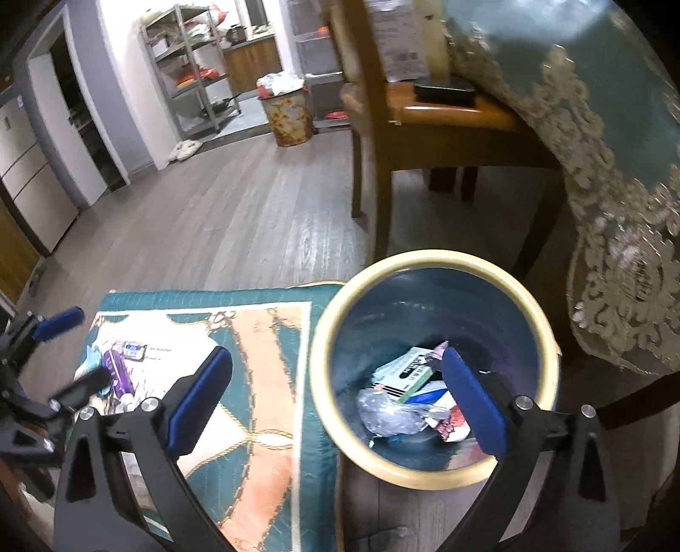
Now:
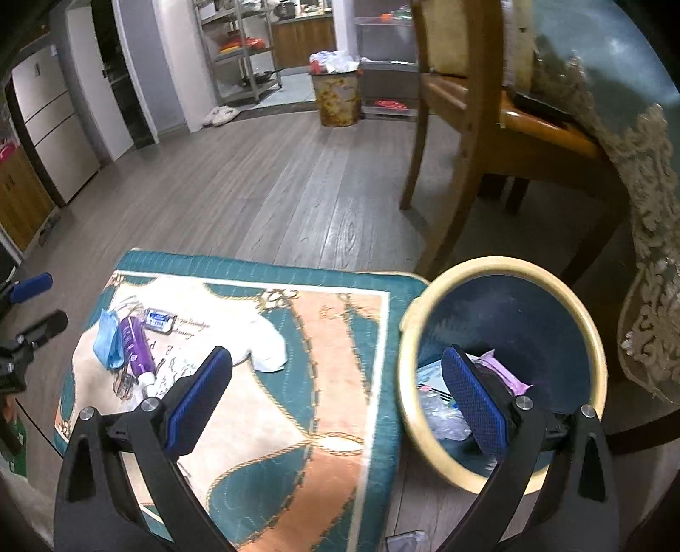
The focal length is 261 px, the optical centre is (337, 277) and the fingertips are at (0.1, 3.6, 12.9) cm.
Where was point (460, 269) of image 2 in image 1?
[373, 271]
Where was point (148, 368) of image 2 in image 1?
[128, 390]
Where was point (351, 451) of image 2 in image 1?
[283, 445]
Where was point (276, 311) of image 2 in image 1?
[219, 330]
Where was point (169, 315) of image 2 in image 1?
[140, 345]
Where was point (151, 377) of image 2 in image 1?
[131, 397]
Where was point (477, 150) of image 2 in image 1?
[377, 152]
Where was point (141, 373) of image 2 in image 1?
[122, 395]
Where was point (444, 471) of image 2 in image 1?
[361, 462]
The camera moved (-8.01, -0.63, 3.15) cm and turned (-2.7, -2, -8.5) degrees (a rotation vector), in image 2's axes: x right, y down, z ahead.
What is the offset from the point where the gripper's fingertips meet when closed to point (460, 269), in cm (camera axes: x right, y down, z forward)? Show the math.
Match in image 1: (373, 271)
Lens distortion: too large to triangulate
Depth ≈ 25.9 cm
Right of the camera ≈ 13.2 cm
Down from the camera ≈ -0.9 cm
Offset = (right, down, depth) - fingertips = (13.2, -0.9, 25.9) - (0.1, 3.6, 12.9) = (13.1, -4.5, 13.0) cm
Between the fingers? no
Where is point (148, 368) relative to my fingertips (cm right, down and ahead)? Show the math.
Match in image 1: (128, 390)
Lens distortion: too large to triangulate
Depth ≈ 23.7 cm
Right of the camera ≈ -22.5 cm
Down from the camera ≈ 10.8 cm
Offset = (right, down, depth) - fingertips = (-22.5, 10.8, 23.7) - (0.1, 3.6, 12.9) = (-22.6, 7.2, 10.8) cm
Between the fingers? no
